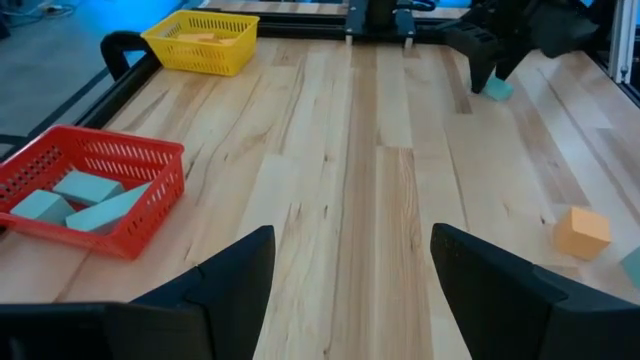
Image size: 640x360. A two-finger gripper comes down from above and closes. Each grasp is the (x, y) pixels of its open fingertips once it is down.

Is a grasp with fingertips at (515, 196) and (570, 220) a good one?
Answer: No

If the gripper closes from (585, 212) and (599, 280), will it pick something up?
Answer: Yes

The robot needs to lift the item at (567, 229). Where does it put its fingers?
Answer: [[543, 228], [607, 249]]

